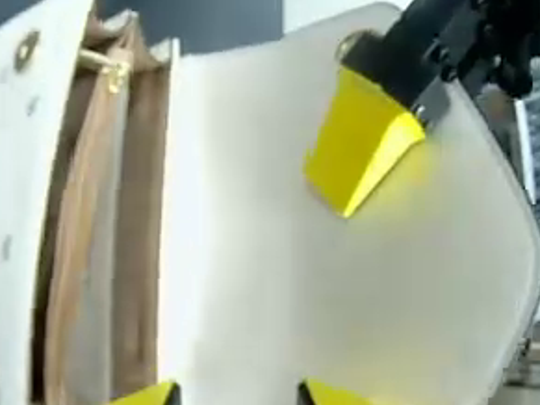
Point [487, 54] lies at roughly 111 mm from the camera.
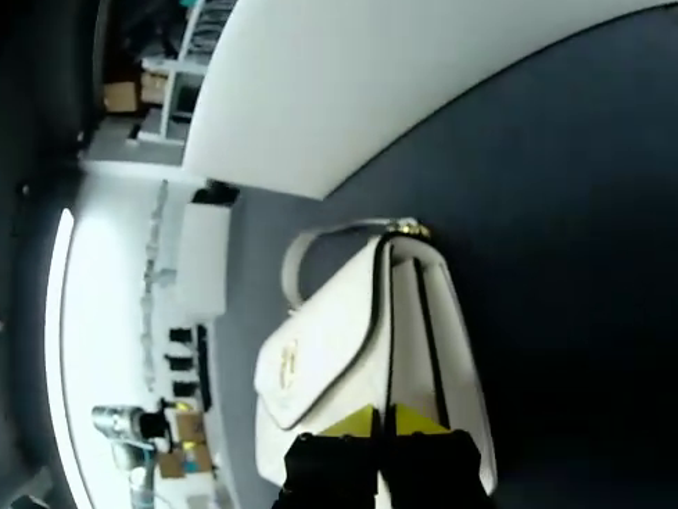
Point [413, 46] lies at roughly 135 mm from the camera.
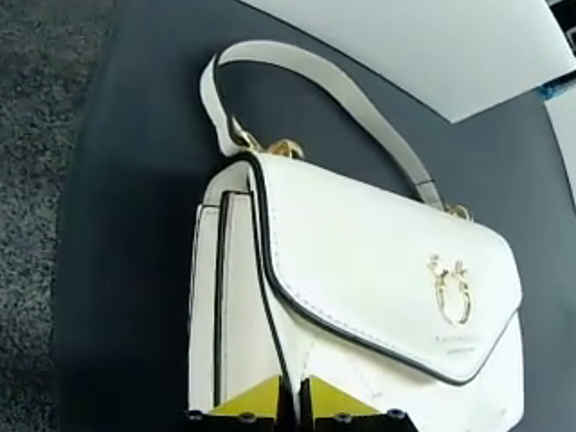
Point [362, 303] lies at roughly 127 mm from the camera.
